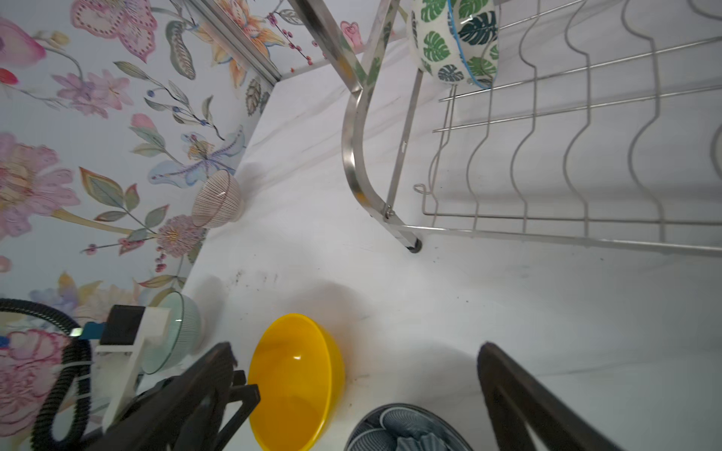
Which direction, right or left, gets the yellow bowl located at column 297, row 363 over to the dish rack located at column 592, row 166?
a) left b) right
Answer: b)
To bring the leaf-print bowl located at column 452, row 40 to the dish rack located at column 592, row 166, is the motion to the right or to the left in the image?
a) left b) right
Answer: b)
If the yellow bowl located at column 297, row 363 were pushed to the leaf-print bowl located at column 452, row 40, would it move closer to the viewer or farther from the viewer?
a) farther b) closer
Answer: b)
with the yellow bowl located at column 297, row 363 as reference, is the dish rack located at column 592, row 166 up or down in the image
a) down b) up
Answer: b)
